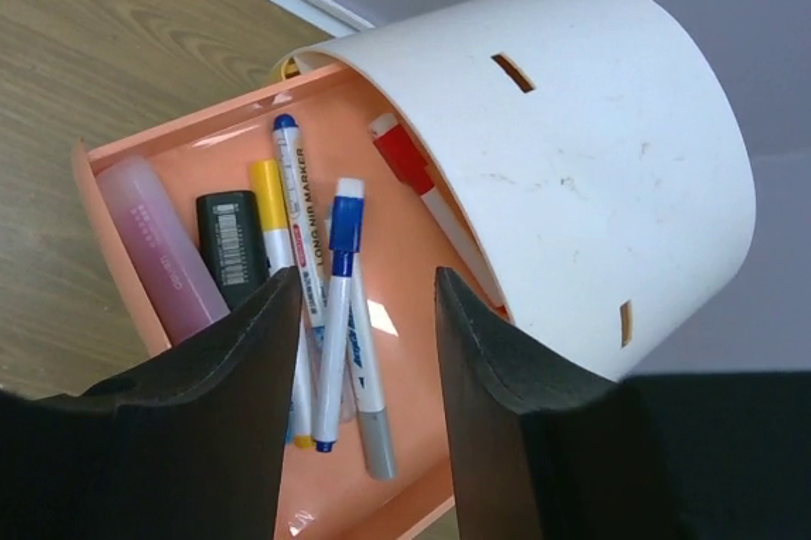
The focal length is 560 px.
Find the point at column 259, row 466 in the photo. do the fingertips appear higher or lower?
In the photo, the fingertips appear higher than the point at column 259, row 466.

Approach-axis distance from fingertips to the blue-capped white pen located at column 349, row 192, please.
78 millimetres in the pointing direction.

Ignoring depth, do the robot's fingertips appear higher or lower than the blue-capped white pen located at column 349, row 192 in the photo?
The robot's fingertips are lower in the photo.

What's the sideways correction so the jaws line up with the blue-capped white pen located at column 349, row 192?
From here, 11 millimetres to the left.

